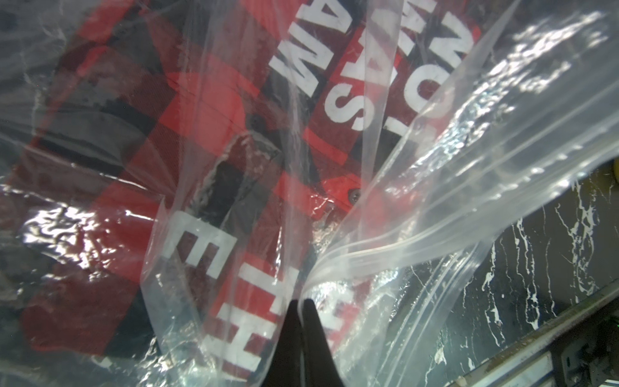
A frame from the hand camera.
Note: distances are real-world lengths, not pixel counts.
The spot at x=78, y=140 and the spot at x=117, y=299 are 0.094 metres apart.
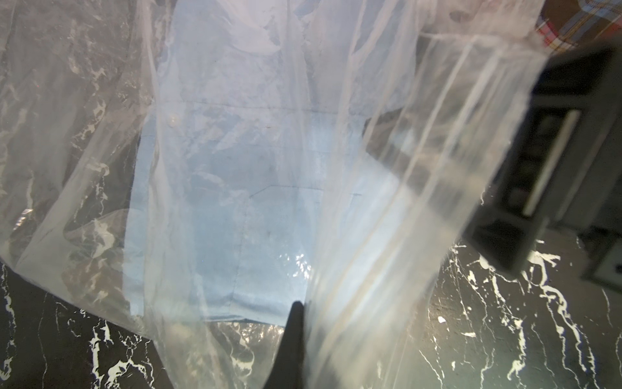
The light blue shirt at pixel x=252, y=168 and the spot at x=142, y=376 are 0.246 metres apart.
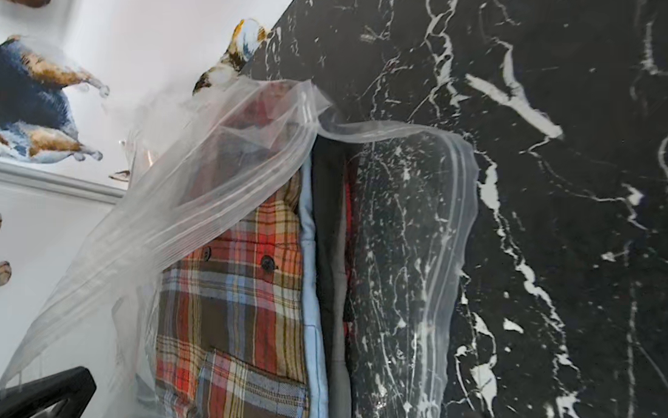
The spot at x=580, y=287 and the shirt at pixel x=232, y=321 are 0.230 metres apart.
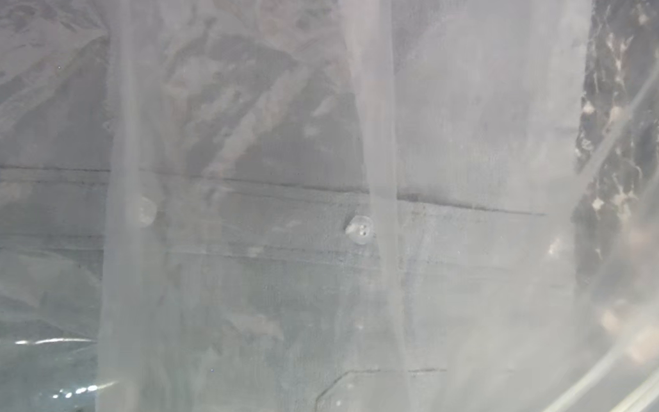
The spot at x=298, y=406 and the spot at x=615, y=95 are 0.228 metres apart.
